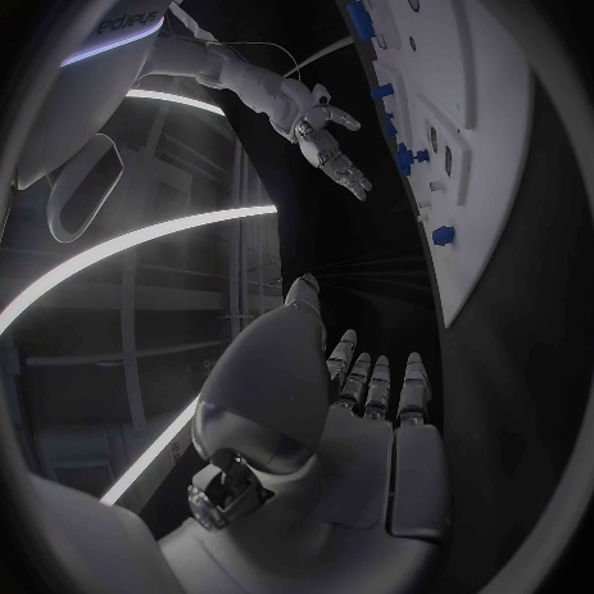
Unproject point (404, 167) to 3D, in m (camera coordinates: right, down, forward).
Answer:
(0.209, -0.205, 0.269)

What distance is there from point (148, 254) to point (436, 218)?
2.46 metres

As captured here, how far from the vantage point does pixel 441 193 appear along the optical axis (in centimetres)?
14.5

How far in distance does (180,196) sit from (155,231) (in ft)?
3.80

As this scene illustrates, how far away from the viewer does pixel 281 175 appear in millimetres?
1385

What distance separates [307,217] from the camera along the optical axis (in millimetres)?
1421

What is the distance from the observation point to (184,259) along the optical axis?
6.517 feet

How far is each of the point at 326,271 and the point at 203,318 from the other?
1.72 m

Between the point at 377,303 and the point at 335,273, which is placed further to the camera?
the point at 335,273

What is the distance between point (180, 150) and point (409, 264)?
3.27 metres

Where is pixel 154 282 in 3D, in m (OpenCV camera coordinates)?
(-1.684, -0.141, 1.679)

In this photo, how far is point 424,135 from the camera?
13.5 centimetres

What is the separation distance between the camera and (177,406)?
176.4 cm

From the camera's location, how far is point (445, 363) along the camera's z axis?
21.2 cm

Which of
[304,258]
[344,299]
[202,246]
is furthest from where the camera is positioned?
[202,246]

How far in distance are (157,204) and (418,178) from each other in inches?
109.83

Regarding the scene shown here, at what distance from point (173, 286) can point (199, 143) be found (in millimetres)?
2037

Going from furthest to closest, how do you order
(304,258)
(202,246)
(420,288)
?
(202,246) → (304,258) → (420,288)

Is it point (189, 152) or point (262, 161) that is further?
point (189, 152)

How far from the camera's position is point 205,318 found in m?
2.14

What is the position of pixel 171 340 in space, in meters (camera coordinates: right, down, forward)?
(-1.533, 0.417, 1.795)

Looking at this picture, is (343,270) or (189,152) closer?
(343,270)

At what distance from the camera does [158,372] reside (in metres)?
1.65
